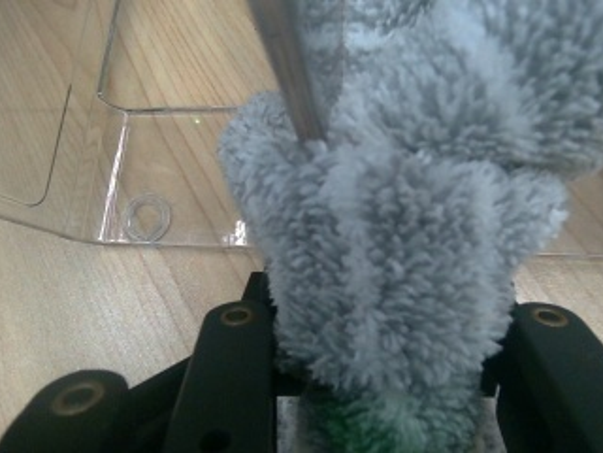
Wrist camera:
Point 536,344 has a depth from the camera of 6.2 cm.
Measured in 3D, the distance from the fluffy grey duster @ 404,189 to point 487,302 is 2.4 cm.
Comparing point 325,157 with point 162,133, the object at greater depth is point 162,133.
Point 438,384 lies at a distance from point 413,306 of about 1.4 cm.
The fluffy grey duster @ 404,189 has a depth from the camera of 6.1 cm.
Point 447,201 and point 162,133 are 10.6 cm apart.
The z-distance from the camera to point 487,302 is 6.6 cm.
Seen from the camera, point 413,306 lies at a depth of 6.4 cm.
